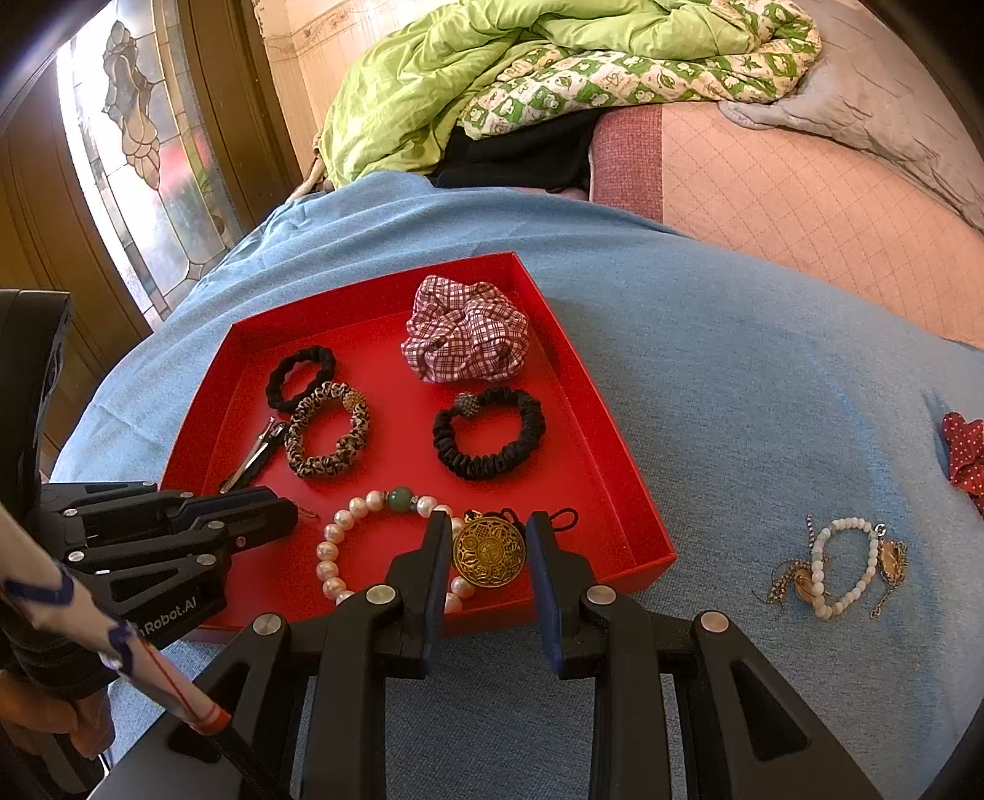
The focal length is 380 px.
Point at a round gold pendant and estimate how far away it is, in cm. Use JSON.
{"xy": [490, 548], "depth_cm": 11.7}
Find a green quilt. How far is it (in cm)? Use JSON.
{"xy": [398, 120], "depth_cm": 40.5}
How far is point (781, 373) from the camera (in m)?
0.194
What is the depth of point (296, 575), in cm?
14.9
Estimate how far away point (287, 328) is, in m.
0.267
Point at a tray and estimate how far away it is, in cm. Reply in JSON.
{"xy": [582, 465], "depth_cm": 17.4}
